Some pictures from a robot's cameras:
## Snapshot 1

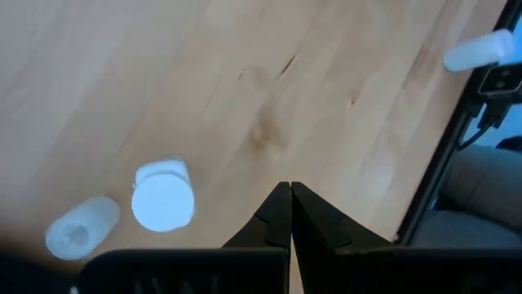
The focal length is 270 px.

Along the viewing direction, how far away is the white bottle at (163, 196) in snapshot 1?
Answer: 17.4 cm.
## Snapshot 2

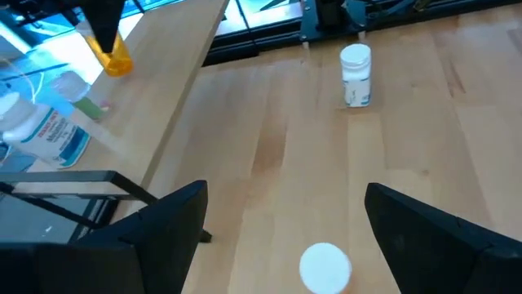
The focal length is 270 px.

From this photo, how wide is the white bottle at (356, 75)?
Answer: 3.9 cm.
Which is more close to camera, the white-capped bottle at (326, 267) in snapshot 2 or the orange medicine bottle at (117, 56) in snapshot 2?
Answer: The white-capped bottle.
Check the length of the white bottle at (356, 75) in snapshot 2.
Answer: 9.3 cm.
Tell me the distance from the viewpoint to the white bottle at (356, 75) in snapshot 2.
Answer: 36.5 cm.
